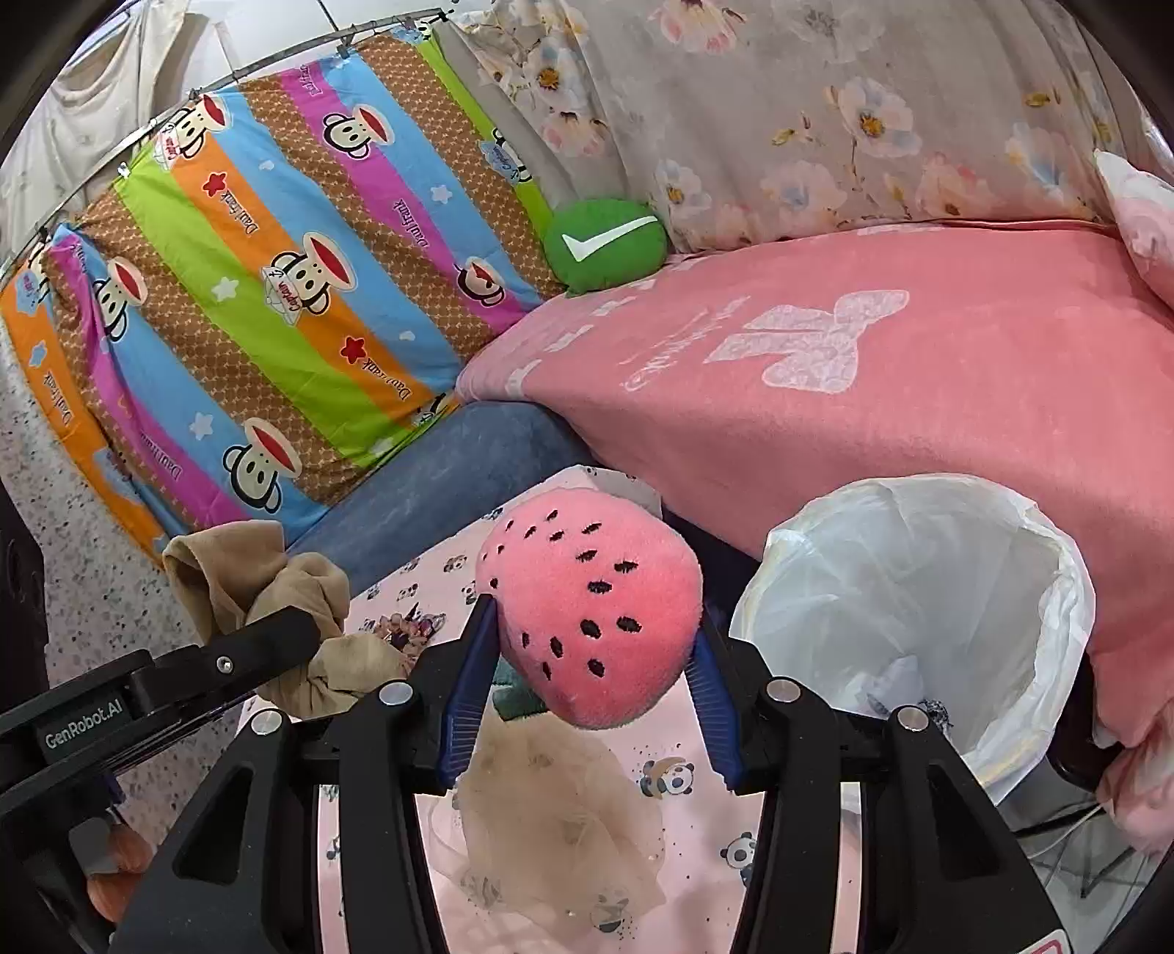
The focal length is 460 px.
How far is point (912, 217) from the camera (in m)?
0.618
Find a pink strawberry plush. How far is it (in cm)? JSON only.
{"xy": [596, 591], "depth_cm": 10.2}
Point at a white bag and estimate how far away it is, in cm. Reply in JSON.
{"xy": [935, 584], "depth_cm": 32.1}
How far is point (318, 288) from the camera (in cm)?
84.6
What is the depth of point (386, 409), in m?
1.045
